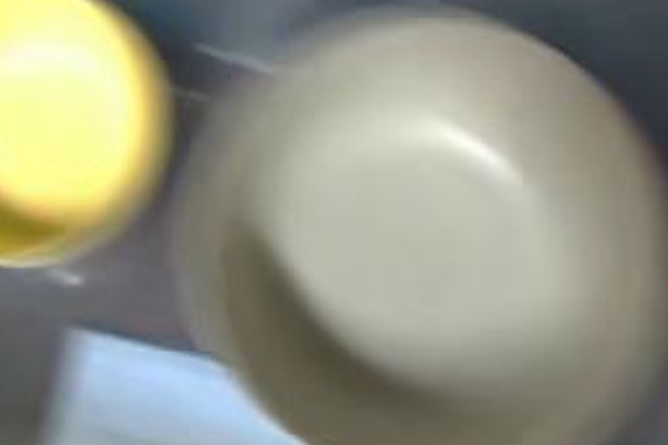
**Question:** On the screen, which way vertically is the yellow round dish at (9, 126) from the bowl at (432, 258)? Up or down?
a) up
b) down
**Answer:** a

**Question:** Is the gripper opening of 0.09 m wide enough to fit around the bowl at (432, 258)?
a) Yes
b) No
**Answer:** b

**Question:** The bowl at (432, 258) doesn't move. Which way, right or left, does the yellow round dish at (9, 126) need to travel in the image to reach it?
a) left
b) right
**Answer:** b

